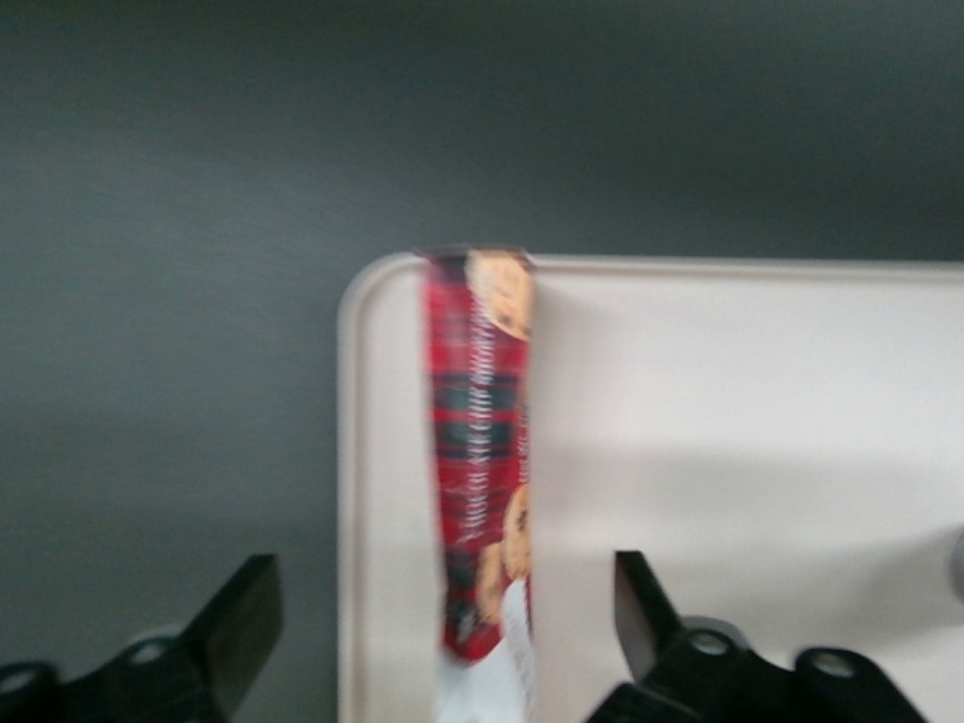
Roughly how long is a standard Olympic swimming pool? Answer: 50 metres
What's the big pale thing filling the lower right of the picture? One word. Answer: Tray
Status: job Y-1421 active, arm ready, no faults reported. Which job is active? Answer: Y-1421
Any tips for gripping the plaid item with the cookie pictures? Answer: Close gently across its narrow width so the packaging doesn't get crushed.
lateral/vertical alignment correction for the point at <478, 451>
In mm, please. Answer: right: 10, up: 16
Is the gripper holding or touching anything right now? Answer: Nothing, the jaws are open
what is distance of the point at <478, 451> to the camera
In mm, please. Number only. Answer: 206
